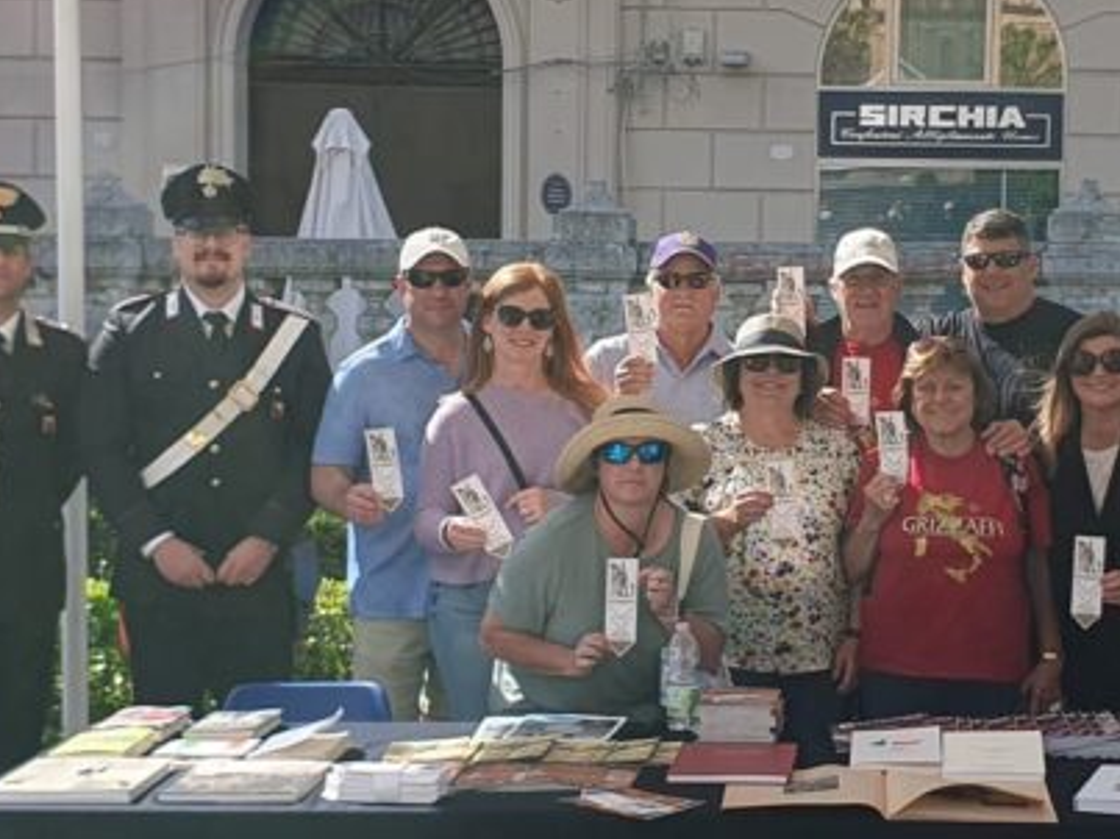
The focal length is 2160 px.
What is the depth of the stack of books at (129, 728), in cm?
470.3
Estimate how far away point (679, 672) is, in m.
4.91
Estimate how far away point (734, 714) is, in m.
4.74
